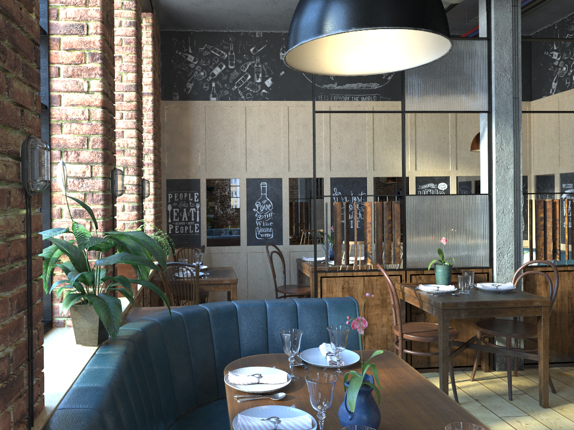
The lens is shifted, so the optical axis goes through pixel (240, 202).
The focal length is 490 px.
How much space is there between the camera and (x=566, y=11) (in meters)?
5.15

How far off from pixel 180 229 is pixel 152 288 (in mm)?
3463

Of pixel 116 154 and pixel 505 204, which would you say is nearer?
pixel 116 154

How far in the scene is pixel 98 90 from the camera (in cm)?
230

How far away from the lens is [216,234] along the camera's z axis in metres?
5.58

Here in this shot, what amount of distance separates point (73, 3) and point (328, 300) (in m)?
2.03

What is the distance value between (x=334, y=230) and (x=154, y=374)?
2.10 meters

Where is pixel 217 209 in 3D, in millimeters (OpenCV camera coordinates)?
(-258, 84, 5575)

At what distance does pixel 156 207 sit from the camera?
4.89 m

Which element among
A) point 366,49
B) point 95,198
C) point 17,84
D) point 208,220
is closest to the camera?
point 17,84

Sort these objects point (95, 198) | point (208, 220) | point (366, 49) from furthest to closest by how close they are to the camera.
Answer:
point (208, 220)
point (95, 198)
point (366, 49)

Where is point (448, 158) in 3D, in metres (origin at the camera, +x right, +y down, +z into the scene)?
(2.44, -0.52, 5.78)

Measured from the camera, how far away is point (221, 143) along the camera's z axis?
18.3 feet

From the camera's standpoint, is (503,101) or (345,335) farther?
(503,101)

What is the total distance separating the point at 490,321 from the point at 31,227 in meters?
3.57

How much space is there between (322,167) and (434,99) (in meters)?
1.86

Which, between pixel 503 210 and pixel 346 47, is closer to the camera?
pixel 346 47

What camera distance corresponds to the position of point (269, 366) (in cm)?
219

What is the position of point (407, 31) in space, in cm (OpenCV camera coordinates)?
(59, -60, 174)

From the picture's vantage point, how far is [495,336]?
3.79 meters

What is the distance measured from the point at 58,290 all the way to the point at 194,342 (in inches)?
31.3

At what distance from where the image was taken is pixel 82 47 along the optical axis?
90.4 inches

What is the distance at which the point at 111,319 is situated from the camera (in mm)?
1845
